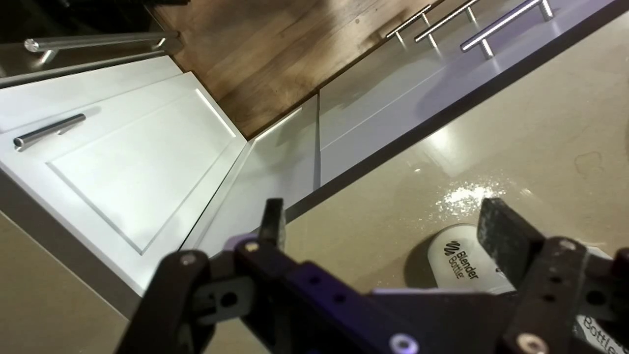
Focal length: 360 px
How far back from the lens is the black-lidded shaker bottle located at (467, 263)? A rough figure will do. Write numbers in words. -> Thirty-four centimetres.
how far pixel (82, 86) from pixel (485, 221)
A rough figure will do. Write numbers in words. -> Seventy-four centimetres.
i need the depth for pixel (82, 86)
A rough figure will do. Write numbers in words. -> Sixty-six centimetres.
Tell me how far into the scene pixel (483, 303) sits, measured from the camera. A rough figure will do. Write numbers in words. -> Nine centimetres.
Tell me the distance between the camera and pixel (67, 247). A rough figure will do. Write numbers in words. -> Forty-five centimetres.
